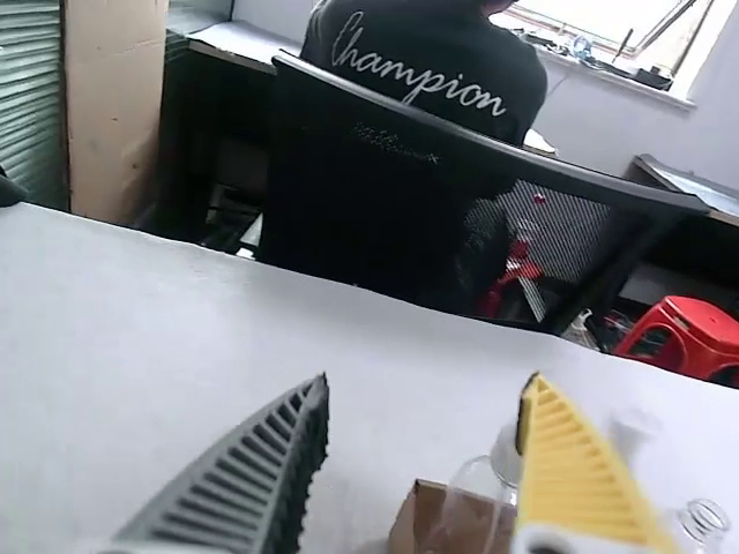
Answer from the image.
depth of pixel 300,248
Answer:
About 0.650 metres from the camera.
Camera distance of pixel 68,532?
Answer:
Maybe 0.261 metres.
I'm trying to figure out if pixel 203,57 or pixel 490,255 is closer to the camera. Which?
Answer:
Closer: pixel 490,255
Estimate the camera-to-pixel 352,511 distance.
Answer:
It's 0.319 metres away.
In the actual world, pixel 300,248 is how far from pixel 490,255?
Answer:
Just about 0.231 metres.
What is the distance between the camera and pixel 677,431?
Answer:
0.491 metres, roughly.
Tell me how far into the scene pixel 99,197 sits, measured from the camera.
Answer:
Roughly 1.138 metres.
